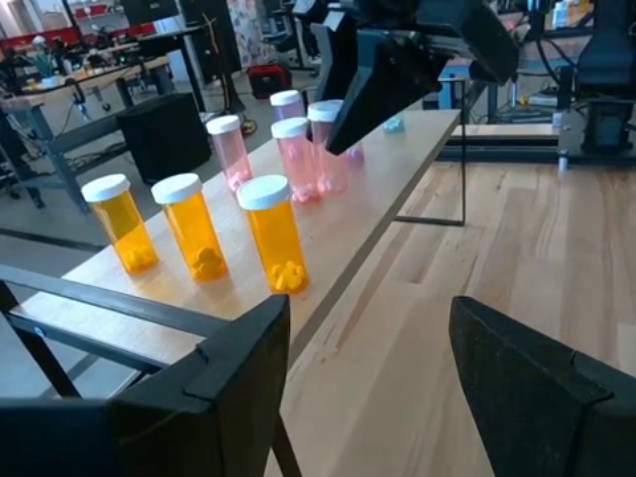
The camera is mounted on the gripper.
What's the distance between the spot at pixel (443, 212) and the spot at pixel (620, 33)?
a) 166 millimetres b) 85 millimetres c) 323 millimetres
c) 323 millimetres
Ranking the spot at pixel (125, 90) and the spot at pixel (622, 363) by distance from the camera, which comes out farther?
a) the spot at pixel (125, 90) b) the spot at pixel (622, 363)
a) the spot at pixel (125, 90)
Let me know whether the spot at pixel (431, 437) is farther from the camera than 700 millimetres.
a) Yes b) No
b) No
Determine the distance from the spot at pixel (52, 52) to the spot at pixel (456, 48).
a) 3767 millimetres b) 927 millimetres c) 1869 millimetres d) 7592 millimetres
a) 3767 millimetres
